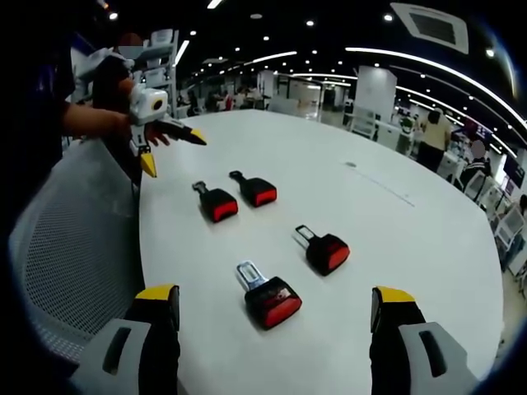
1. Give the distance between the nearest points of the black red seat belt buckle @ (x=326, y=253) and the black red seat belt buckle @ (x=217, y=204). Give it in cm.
Around 10 cm
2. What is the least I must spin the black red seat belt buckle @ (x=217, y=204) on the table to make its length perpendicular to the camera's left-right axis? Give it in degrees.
Around 44°
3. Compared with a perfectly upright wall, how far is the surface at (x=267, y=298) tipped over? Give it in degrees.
Around 85°
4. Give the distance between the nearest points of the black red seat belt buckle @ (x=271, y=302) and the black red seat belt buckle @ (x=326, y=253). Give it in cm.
Around 6 cm
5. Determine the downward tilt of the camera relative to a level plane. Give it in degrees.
Around 35°
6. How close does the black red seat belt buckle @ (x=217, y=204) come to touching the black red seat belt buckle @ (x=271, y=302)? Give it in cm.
Around 9 cm
